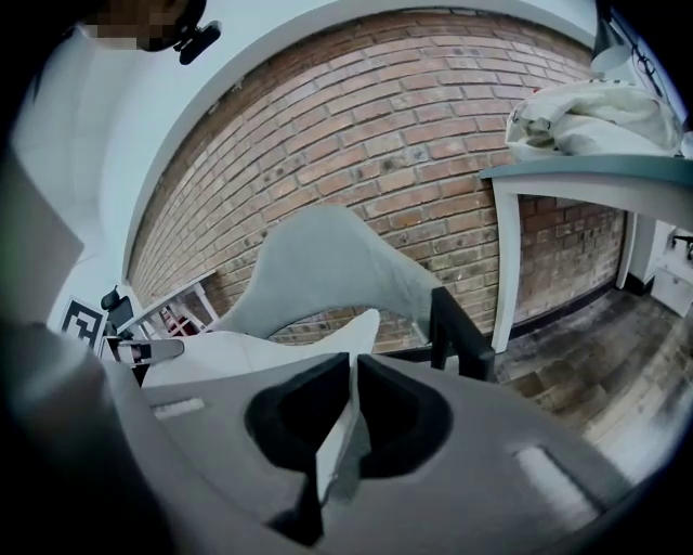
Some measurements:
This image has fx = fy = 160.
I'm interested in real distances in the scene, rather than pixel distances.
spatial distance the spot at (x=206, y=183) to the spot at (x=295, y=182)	49.7 centimeters
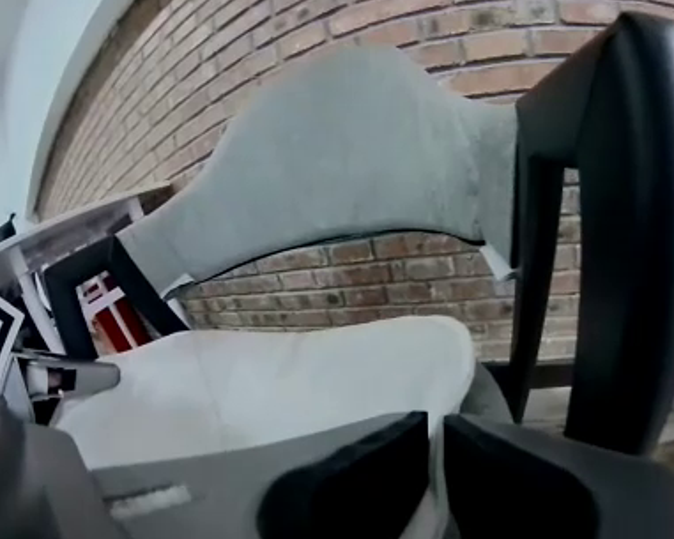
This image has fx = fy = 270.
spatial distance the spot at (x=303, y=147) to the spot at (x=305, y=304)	48.0 centimeters
